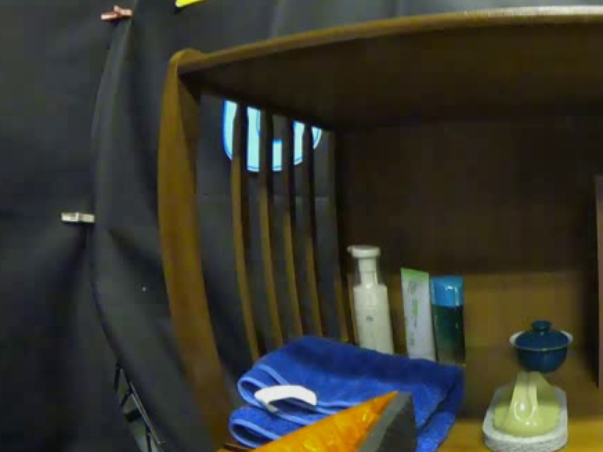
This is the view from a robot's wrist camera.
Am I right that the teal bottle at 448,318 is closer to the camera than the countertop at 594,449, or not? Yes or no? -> no
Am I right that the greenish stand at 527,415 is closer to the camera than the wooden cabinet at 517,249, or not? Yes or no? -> yes
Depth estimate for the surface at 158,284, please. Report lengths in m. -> 1.257 metres
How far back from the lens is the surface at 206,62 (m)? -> 0.356 metres
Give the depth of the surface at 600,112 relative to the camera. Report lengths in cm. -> 46.8 centimetres
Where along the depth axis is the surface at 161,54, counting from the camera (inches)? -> 50.0 inches
